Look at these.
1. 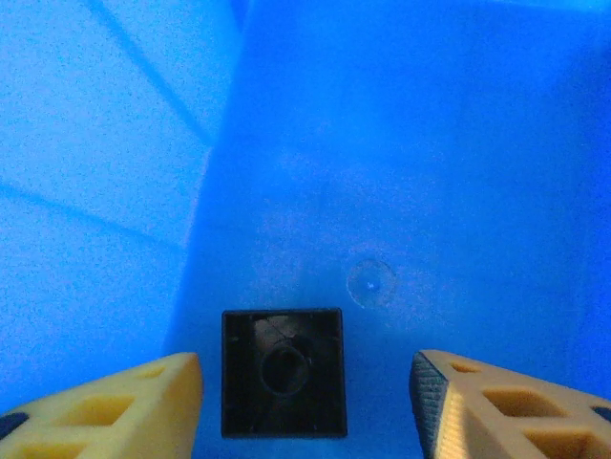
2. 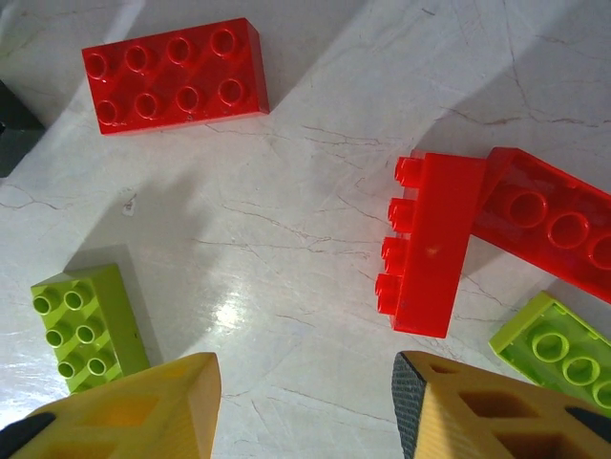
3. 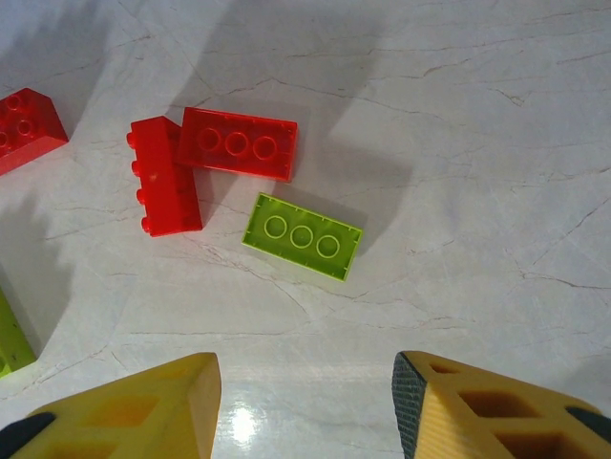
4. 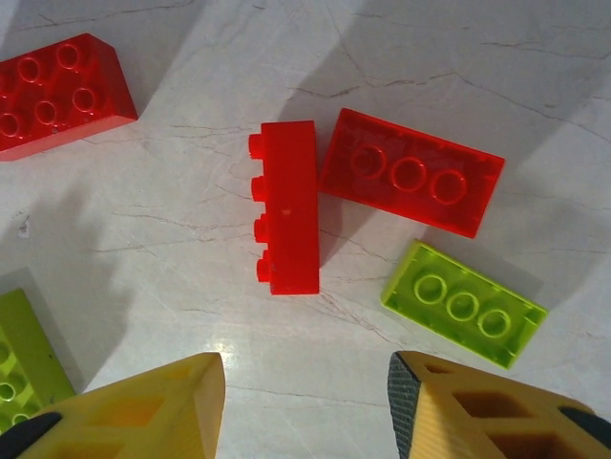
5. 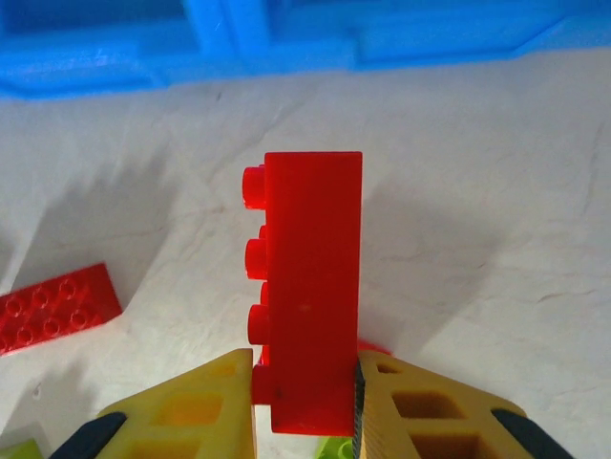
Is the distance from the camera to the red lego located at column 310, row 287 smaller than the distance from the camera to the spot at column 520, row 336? yes
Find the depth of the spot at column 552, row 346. 19.2cm
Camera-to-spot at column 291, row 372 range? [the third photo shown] 22.9cm
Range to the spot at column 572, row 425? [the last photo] 19.5cm
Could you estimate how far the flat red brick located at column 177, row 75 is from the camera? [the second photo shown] 13.3cm
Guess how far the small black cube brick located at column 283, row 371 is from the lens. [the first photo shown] 9.9cm
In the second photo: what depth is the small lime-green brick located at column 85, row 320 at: 16.3cm
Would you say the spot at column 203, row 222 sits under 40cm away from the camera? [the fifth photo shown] yes
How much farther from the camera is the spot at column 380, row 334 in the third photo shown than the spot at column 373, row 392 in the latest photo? 15.6cm
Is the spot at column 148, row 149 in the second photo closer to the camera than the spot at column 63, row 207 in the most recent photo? yes
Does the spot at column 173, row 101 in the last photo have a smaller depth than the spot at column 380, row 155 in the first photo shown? no
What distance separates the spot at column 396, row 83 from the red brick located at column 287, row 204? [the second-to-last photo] 7.2cm
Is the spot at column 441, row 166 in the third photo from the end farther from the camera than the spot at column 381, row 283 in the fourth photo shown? yes
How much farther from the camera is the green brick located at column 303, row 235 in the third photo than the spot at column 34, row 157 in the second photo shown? 4.7cm
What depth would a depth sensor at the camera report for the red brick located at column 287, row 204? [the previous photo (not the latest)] 13.6cm
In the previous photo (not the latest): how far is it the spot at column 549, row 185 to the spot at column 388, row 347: 10.1cm
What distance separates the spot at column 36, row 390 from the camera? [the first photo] 7.3cm
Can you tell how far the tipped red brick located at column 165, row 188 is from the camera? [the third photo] 20.1cm
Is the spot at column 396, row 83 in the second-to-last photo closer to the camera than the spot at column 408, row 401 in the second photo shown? no
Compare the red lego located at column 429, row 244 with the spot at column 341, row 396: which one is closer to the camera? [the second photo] the red lego located at column 429, row 244
